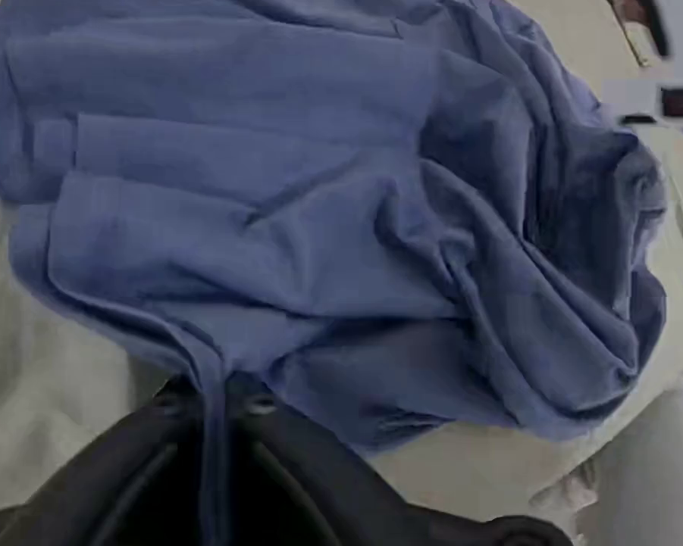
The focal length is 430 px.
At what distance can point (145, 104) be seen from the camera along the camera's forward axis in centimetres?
16.1

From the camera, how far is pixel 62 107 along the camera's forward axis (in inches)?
5.80

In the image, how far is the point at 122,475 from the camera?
66mm

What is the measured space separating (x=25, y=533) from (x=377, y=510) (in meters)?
0.054

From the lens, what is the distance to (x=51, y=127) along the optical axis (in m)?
0.140

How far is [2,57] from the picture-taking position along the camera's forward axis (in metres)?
0.133

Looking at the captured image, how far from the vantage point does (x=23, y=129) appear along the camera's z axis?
0.455 feet

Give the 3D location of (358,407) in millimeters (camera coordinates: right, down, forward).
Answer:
(9, 54, 174)

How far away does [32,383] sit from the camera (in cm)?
13.3

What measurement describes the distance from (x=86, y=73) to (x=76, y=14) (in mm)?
47

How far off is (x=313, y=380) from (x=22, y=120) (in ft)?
0.542

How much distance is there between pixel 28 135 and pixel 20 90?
0.023m

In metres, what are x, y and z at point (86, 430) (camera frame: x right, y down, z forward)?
(-0.091, 0.064, 0.137)

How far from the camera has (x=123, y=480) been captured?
0.065 m

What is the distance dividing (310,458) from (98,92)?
166mm

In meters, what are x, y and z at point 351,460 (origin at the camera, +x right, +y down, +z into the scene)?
(0.003, 0.035, 0.078)

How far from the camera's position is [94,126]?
14.2 cm
